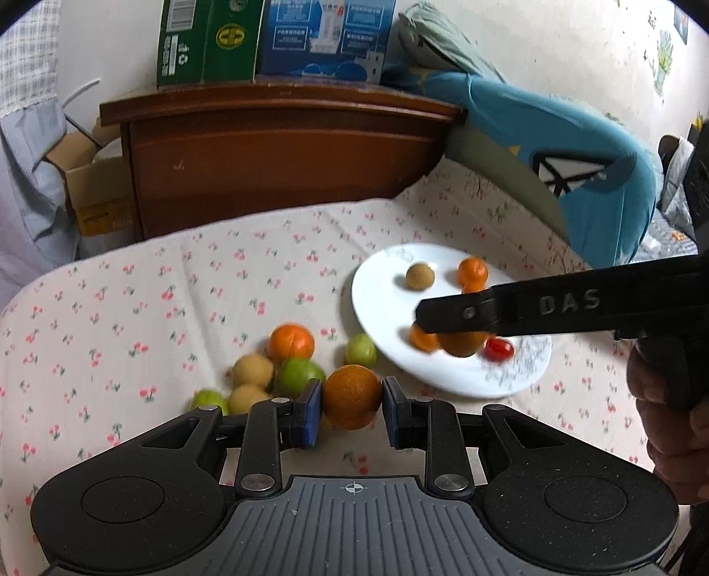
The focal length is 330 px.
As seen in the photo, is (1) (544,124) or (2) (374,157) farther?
(2) (374,157)

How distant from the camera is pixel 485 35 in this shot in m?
0.668

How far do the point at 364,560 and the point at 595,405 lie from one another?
0.317m

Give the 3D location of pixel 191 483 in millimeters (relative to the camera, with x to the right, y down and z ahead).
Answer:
(-34, 37, 55)

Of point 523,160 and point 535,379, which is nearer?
point 535,379

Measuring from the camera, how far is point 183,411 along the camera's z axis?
19.6 cm

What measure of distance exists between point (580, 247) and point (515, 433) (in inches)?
12.62

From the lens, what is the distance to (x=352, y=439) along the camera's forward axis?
207mm

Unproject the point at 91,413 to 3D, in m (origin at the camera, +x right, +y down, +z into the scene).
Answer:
(-0.190, 0.077, 0.173)

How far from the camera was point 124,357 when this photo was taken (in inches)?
8.45

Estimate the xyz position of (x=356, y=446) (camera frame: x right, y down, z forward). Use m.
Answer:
(0.001, 0.092, 0.204)

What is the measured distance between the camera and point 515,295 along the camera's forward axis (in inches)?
4.13

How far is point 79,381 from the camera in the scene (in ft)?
0.611

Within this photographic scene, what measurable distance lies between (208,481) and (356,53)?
66.3 centimetres

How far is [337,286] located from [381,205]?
195 millimetres

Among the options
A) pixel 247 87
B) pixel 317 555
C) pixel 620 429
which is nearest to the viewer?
pixel 317 555

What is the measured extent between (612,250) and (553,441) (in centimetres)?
31.8

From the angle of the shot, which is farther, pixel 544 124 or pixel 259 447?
pixel 544 124

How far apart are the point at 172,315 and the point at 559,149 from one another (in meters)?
0.443

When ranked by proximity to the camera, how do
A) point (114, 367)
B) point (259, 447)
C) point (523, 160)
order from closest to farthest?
1. point (259, 447)
2. point (114, 367)
3. point (523, 160)

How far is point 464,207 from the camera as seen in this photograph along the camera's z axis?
0.425 m

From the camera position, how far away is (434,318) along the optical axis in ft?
0.550

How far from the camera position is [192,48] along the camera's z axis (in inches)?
9.60
